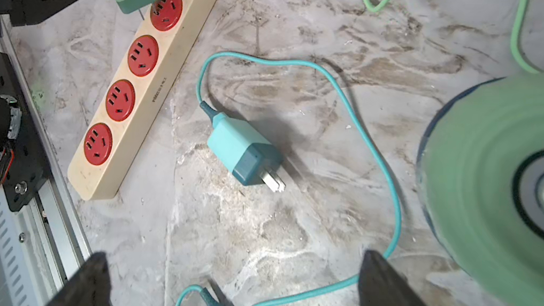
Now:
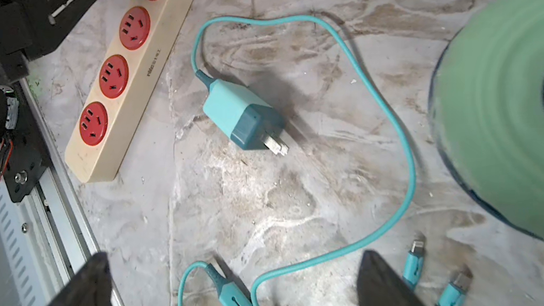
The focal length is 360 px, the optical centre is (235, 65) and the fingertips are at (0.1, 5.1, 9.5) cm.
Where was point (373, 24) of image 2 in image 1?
[368, 75]
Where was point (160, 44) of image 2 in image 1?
[167, 73]
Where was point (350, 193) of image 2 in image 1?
[340, 231]
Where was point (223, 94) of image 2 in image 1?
[226, 131]
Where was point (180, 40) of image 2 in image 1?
[186, 69]
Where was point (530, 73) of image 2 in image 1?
[504, 165]
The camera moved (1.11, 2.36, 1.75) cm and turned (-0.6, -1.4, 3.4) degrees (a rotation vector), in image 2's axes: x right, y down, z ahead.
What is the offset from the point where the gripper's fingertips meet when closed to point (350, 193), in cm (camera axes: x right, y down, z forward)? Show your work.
In image 1: (340, 231)
Lens distortion: small, but non-square pixels can throw off triangulation
Estimated depth ~ 22.9 cm
Right of the camera ~ 7.4 cm
Down from the camera ~ 7.6 cm
From the fingertips = (right, down, depth) - fingertips = (7.4, 7.6, 22.9) - (0.1, 5.1, 9.5) = (7.3, 2.5, 13.4) cm
Between the fingers? no
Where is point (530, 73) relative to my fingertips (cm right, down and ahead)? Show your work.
In image 1: (504, 165)
Lens distortion: small, but non-square pixels can throw off triangulation
Estimated depth ~ 10.3 cm
Right of the camera = (x - centre x) * depth / focal length = (530 - 235) * 10.3 / 360 = 8.4 cm
Down from the camera = (y - centre y) * depth / focal length = (73 - 65) * 10.3 / 360 = 0.2 cm
From the fingertips = (right, down, depth) - fingertips = (8.4, 0.2, 10.3) - (0.1, 5.1, 9.5) = (8.3, -4.9, 0.8) cm
Between the fingers? no
